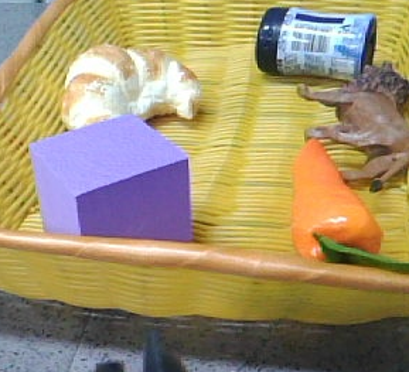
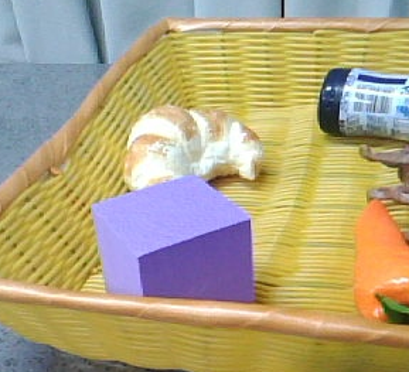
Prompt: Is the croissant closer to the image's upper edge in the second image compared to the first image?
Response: No

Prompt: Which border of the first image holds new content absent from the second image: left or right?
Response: Right

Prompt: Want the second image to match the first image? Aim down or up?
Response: Down

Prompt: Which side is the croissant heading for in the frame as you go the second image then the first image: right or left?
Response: Left

